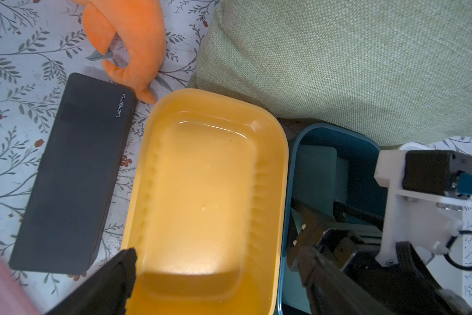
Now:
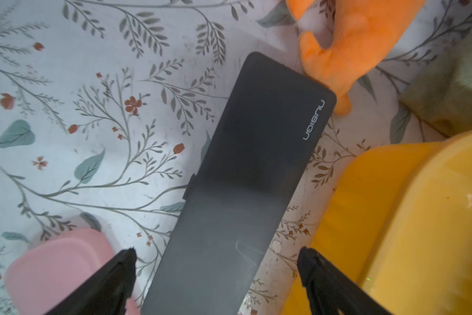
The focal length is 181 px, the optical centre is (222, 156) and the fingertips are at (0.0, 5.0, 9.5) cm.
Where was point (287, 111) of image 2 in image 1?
[102, 102]
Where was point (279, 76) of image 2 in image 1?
[93, 84]
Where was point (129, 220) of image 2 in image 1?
out of view
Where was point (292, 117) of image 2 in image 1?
[106, 105]
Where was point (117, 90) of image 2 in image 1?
out of view
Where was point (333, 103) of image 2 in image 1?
[132, 94]
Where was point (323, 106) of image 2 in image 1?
[125, 97]
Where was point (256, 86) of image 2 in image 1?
[79, 91]
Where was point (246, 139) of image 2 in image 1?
[78, 123]
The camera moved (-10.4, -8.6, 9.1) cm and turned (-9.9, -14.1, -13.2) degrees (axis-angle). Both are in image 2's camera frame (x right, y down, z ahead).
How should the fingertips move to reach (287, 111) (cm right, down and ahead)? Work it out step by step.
In image 1: (102, 102)
Lens distortion: small
With the camera's turn undone = (102, 102) rotated by (9.9, 14.1, 13.2) degrees = (169, 54)
Disparity in x = 169 - 287 = -118 px
Pixels from centre = 169 - 222 = -53 px
Depth = (focal length * move right - pixels from centre * move ahead) / disparity = (181 * (-10.4) - (-53) * 9.1) / (-118) = (-1882.4 - (-482.3)) / (-118) = -1400.1 / (-118) = 11.9 cm
Right of the camera ~ 4.3 cm
Down from the camera ~ -2.8 cm
Offset = (right, down, depth) - fingertips = (4.3, -2.8, 11.9) - (0.0, 5.0, 9.5) = (4.3, -7.8, 2.4) cm
Between the fingers? no
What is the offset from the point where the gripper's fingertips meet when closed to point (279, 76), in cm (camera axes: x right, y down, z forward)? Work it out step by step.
In image 1: (93, 84)
Lens distortion: small
With the camera's turn undone = (93, 84) rotated by (9.9, 14.1, 13.2) degrees = (164, 34)
Disparity in x = 164 - 279 = -115 px
Pixels from centre = 164 - 222 = -58 px
Depth = (focal length * move right - pixels from centre * move ahead) / disparity = (181 * (-10.4) - (-58) * 9.1) / (-115) = (-1882.4 - (-527.8)) / (-115) = -1354.6 / (-115) = 11.8 cm
Right of the camera ~ 3.7 cm
Down from the camera ~ -4.9 cm
Offset = (right, down, depth) - fingertips = (3.7, -4.9, 11.8) - (0.0, 5.0, 9.5) = (3.7, -9.9, 2.3) cm
Between the fingers? no
